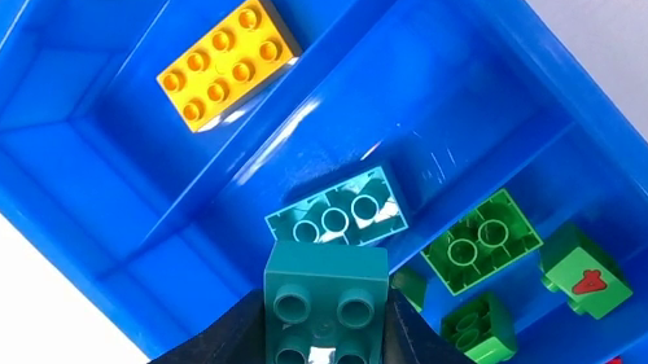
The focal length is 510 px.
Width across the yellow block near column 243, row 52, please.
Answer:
3.2cm
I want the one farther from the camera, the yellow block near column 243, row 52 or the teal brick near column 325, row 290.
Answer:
the yellow block
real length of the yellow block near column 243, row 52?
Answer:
6.5cm
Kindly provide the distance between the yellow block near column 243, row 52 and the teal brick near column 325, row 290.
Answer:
14.3cm
